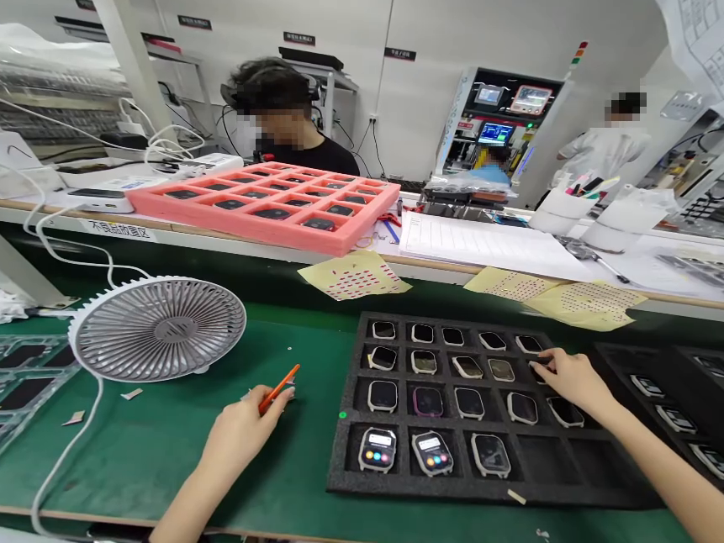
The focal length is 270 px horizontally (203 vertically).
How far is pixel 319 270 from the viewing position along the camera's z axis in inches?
16.79

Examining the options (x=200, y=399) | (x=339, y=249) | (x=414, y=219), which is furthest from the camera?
(x=414, y=219)

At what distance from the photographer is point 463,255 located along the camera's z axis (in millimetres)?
394

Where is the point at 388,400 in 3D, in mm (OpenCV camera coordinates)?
(35, 226, 338)

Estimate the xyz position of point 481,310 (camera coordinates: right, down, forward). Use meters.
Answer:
(0.397, 0.170, 0.853)

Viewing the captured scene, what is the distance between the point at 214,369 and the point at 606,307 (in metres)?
0.644

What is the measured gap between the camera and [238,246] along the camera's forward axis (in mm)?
415

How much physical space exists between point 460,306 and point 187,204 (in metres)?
0.761

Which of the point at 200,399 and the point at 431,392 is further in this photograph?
the point at 200,399

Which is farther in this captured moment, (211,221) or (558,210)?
(558,210)

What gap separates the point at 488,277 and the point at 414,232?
154mm

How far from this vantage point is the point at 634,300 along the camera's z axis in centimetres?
37.9

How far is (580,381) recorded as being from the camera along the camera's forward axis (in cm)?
32.4

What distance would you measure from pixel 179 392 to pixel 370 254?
386mm

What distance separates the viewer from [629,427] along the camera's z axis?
268 millimetres

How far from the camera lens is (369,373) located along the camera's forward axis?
37.7 cm

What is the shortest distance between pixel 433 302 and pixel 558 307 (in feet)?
1.399

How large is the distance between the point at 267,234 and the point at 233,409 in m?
0.285

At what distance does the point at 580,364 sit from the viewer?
1.156ft

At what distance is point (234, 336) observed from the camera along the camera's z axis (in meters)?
0.400

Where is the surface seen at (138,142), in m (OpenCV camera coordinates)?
(-0.433, -0.333, 0.584)

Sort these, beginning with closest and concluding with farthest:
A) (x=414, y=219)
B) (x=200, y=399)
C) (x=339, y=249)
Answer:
(x=339, y=249) < (x=200, y=399) < (x=414, y=219)
